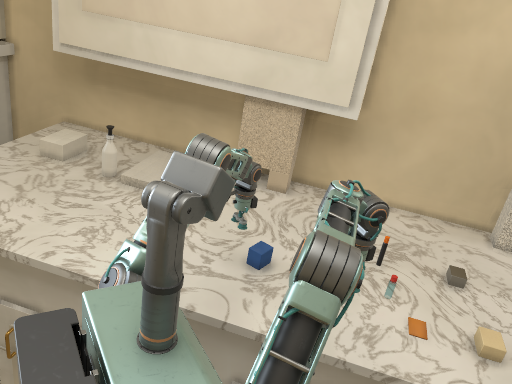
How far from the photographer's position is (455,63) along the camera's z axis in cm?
202.6

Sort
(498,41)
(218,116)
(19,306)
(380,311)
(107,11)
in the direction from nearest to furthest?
(380,311)
(19,306)
(498,41)
(107,11)
(218,116)

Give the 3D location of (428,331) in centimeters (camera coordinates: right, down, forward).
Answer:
(56.8, 46.0, 151.3)

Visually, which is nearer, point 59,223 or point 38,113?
point 59,223

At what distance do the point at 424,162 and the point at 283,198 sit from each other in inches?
27.75

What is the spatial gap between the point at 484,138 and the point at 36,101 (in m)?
2.433

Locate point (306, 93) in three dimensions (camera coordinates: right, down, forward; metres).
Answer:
(0.221, -0.430, 2.006)

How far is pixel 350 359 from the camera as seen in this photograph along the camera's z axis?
134.2cm

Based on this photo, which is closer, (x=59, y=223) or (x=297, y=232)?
(x=59, y=223)

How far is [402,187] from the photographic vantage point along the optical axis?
7.554 feet

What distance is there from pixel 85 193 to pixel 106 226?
0.287 metres

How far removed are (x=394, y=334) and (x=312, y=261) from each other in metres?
0.962

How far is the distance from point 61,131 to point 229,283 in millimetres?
1330

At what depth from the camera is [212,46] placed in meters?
2.039

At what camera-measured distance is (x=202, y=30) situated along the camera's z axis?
79.50 inches

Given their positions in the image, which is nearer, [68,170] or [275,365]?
[275,365]

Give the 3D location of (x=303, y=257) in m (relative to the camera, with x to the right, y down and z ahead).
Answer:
(0.069, 0.095, 0.663)

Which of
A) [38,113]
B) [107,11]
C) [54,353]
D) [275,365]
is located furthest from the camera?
[38,113]

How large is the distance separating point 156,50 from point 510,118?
5.345 ft

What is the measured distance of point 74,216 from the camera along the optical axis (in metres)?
1.796

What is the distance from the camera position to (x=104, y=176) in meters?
2.143

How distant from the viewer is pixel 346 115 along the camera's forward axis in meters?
2.013

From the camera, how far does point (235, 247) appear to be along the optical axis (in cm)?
178.1
